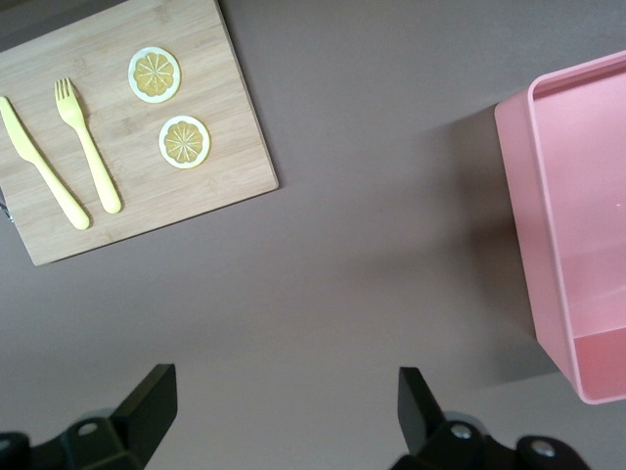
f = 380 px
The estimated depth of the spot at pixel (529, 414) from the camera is 0.492 meters.
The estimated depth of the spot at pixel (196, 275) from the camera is 0.479 meters.
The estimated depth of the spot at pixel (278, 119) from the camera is 0.433 meters.
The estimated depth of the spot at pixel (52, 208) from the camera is 0.459 meters.
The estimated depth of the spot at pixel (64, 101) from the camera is 0.422 meters.
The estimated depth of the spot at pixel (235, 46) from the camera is 0.420 meters.
